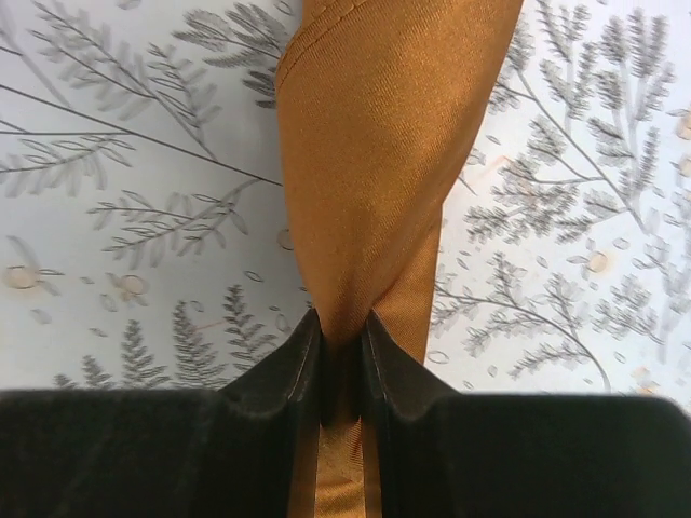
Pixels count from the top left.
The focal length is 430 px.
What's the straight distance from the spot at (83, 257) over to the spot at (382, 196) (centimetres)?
10.2
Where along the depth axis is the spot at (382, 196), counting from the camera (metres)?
0.107
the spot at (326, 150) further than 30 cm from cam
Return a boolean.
false
